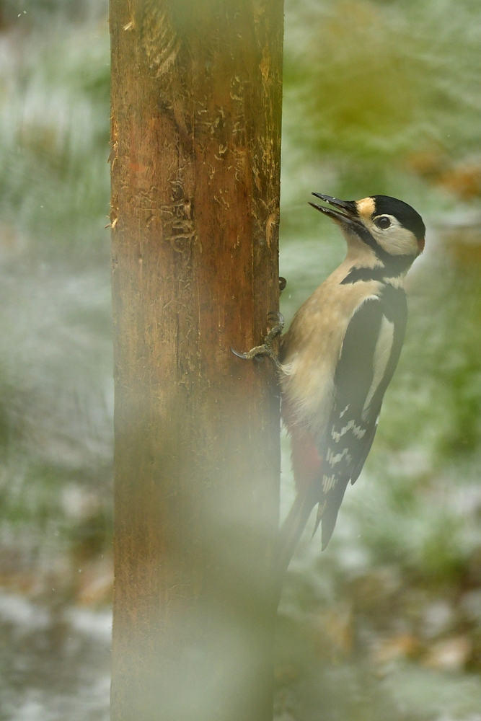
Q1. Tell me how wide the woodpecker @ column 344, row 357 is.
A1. 7.7 cm

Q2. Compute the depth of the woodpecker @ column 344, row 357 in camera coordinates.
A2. 52.4 cm

